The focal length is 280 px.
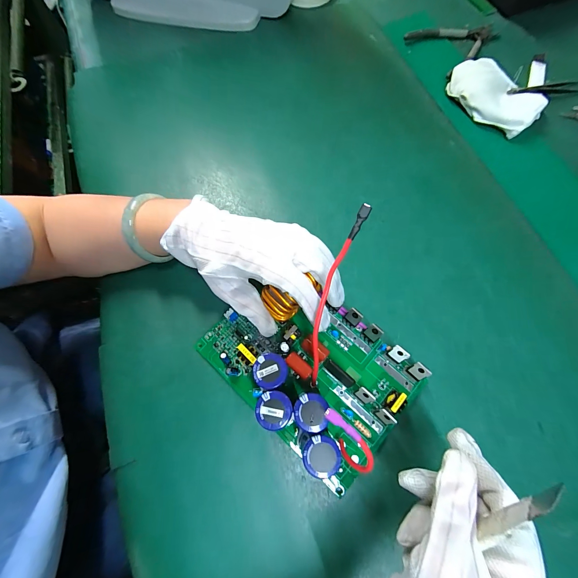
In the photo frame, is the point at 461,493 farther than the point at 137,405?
No

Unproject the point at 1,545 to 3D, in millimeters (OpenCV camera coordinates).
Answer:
(-215, 192, 210)

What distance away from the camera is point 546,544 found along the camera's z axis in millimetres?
241

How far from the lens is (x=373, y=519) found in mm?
251

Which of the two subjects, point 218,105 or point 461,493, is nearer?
point 461,493

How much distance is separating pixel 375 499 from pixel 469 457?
115 millimetres

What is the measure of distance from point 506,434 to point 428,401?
0.246ft

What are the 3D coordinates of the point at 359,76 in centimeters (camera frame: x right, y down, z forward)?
(10.9, -32.6, 42.8)

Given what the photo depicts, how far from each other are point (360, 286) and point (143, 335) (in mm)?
245

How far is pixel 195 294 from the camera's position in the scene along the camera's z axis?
1.042 ft

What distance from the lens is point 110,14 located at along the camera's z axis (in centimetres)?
47.6

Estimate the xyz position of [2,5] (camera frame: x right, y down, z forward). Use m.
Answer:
(-0.541, -0.536, 0.529)

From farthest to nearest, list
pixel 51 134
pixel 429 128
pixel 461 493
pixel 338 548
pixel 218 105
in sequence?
pixel 51 134
pixel 218 105
pixel 429 128
pixel 338 548
pixel 461 493

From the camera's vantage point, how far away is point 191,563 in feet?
0.796

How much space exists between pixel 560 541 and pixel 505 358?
15.4cm

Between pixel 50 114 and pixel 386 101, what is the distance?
66.1cm

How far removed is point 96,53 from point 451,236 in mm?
614

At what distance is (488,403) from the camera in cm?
27.8

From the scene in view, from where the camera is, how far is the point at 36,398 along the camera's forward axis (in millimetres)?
277

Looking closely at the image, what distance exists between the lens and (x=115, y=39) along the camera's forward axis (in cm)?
46.5

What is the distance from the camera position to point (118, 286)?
1.054 feet

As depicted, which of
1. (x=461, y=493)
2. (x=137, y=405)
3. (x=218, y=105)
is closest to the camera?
(x=461, y=493)

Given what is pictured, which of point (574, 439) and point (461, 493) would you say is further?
point (574, 439)
